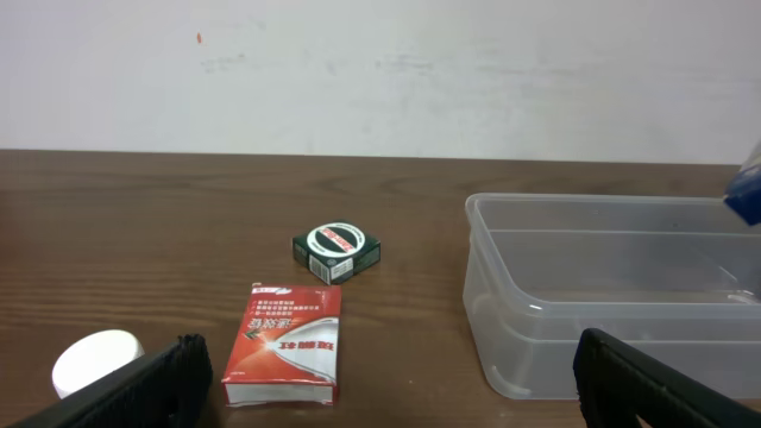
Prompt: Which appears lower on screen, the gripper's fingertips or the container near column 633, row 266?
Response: the gripper's fingertips

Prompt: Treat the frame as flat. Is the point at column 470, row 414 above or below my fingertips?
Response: below

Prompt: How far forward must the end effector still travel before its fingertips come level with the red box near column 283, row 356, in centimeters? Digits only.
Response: 12

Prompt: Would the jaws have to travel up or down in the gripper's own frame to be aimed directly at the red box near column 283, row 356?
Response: down

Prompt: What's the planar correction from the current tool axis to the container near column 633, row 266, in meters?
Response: right 0.23 and down 0.12

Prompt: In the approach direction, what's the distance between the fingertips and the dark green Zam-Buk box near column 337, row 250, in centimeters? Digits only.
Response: 24

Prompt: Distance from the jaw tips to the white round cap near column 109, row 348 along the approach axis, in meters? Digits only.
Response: 0.05

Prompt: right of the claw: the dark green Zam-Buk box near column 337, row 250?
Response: no

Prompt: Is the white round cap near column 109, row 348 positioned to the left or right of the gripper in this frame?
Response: left

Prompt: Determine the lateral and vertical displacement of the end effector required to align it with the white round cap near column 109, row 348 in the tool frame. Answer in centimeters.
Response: left 12 and down 5

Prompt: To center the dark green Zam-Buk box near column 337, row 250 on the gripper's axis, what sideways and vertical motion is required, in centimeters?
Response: left 4 and down 12

